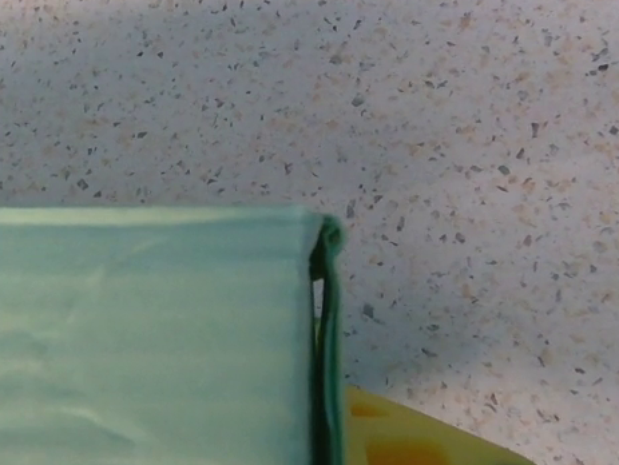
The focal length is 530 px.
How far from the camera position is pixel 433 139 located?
16.4 cm

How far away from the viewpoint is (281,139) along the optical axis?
17.5 cm

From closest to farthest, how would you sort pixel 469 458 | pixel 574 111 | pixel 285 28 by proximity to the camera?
pixel 469 458, pixel 574 111, pixel 285 28

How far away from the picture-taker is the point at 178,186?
17.9 centimetres

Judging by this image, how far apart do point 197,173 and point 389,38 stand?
79mm

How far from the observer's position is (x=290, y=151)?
17.3 centimetres

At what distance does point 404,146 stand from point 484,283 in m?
0.049

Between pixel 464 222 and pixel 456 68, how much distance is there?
0.165 ft

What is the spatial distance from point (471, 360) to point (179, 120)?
0.124 m

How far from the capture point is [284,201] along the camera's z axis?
0.559 feet

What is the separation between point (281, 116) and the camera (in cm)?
17.6

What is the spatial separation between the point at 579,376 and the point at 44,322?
0.440 feet

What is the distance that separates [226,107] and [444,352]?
4.22 inches

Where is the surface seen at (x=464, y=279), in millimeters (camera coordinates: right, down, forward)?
(46, 14, 155)

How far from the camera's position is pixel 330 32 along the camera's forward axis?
0.583ft

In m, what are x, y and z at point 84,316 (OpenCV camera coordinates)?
(-0.033, 0.012, 0.077)

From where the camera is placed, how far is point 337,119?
17.2 centimetres

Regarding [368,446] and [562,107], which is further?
[562,107]

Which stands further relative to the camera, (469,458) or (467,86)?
(467,86)

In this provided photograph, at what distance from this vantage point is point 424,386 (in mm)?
152

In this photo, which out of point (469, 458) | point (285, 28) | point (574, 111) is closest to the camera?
point (469, 458)

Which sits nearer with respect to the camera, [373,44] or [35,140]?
[373,44]

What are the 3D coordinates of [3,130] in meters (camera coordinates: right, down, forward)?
(-0.119, -0.040, 0.200)
